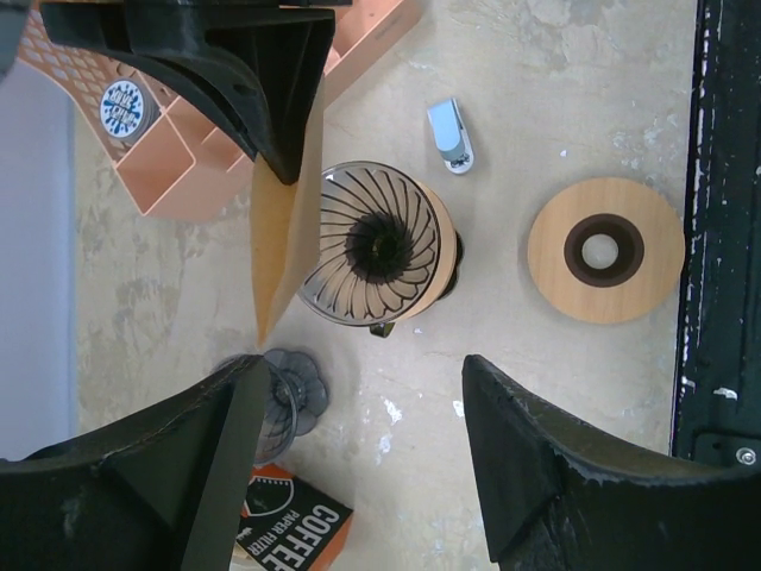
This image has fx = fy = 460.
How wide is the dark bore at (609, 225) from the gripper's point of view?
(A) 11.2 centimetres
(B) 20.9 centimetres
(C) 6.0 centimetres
C
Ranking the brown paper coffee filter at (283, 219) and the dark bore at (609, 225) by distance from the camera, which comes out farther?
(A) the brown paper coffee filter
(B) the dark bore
B
